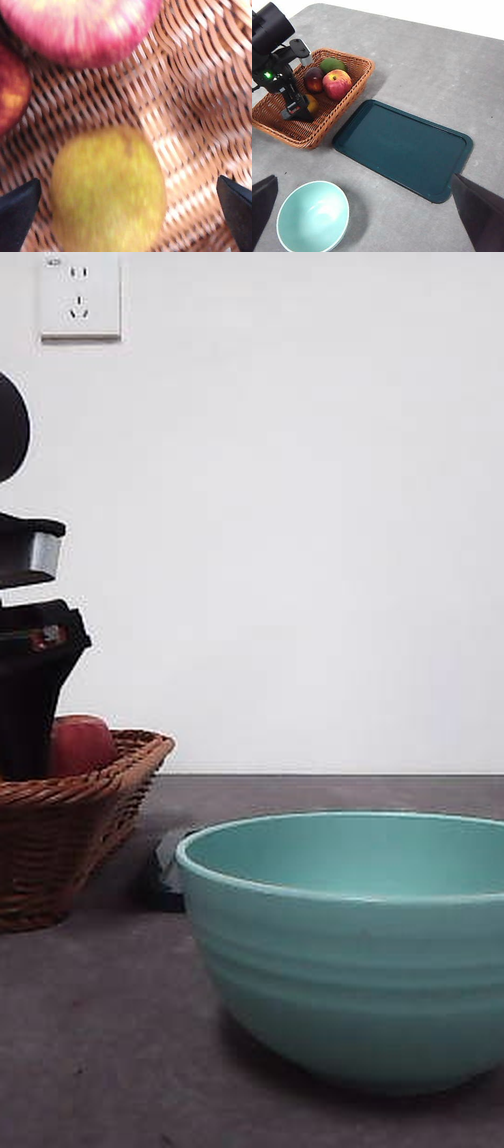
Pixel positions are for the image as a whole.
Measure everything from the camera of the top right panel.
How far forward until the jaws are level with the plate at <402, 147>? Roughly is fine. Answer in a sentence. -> Counting only the direction the gripper points, the plate at <402, 147> is ahead of the jaw tips by 34 cm.
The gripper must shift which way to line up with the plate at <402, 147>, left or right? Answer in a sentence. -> With the gripper as reference, the plate at <402, 147> sits to the right.
